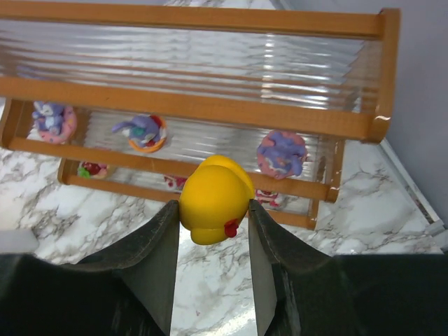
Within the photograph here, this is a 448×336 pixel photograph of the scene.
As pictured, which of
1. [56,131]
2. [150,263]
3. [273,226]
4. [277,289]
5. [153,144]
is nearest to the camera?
[277,289]

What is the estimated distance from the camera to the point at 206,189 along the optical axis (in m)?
0.133

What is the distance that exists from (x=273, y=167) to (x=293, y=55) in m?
0.123

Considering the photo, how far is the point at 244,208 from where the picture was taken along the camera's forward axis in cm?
14.1

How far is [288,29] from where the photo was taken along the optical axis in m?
0.229

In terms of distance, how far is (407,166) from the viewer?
19.60 inches

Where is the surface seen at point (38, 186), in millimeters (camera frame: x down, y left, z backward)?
(37, 401, -583)

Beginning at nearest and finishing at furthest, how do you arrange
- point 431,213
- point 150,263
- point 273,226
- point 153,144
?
1. point 150,263
2. point 273,226
3. point 153,144
4. point 431,213

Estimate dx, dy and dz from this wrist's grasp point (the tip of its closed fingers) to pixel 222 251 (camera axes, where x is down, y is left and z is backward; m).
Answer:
(0.130, 0.001, -0.351)

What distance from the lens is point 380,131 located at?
0.659 feet

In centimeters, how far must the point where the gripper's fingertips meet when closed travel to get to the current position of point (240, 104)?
10.7

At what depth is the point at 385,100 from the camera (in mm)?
199

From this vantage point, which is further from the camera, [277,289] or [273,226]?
[273,226]

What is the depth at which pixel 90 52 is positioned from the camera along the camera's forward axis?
26.9cm

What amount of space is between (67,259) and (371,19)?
62.5cm

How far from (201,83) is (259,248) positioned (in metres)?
0.197

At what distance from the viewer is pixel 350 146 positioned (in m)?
0.491

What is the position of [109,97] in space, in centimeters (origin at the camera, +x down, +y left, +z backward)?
(-6.6, 10.6, -24.8)

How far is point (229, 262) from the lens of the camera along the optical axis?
1.624ft

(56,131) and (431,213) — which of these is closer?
(56,131)

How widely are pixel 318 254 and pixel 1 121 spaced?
0.504 meters

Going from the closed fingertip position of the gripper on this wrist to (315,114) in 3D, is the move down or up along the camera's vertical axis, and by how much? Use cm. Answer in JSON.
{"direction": "up", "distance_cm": 6.3}

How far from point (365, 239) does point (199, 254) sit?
290 millimetres

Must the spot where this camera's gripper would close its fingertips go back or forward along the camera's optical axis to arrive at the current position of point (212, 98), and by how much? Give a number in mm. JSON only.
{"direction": "forward", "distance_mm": 83}

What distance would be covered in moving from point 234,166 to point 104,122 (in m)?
0.511

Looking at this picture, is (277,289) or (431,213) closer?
(277,289)

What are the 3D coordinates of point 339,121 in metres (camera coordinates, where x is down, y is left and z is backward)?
(-0.036, -0.088, -0.211)
